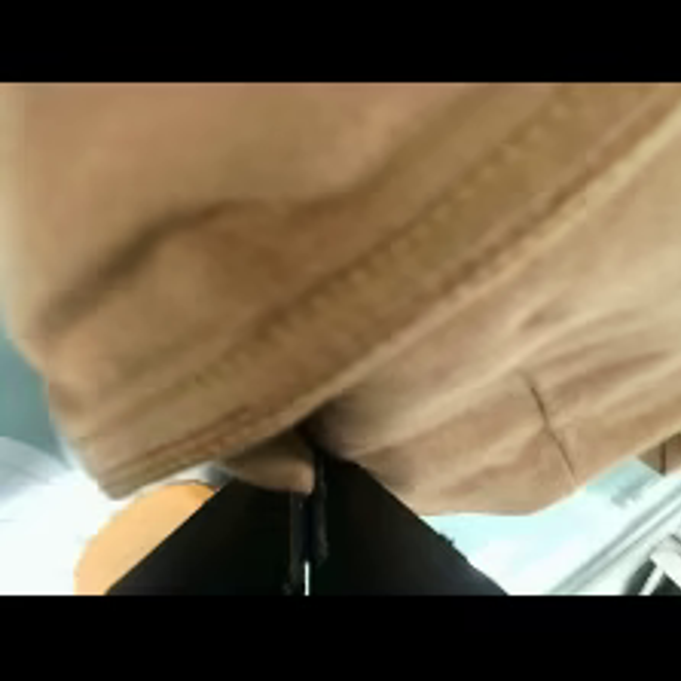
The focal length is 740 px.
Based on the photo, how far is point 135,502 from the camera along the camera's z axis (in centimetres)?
16.0

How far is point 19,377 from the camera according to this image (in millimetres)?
128

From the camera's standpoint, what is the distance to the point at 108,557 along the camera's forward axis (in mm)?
162

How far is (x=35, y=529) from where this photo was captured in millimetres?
146

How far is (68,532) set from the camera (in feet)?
0.499

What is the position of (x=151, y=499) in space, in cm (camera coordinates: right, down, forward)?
(-4.2, 3.6, 16.3)

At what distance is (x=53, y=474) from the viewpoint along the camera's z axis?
144 millimetres

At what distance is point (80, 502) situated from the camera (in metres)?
0.151

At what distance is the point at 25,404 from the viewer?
0.132m

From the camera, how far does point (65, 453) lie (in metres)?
0.143
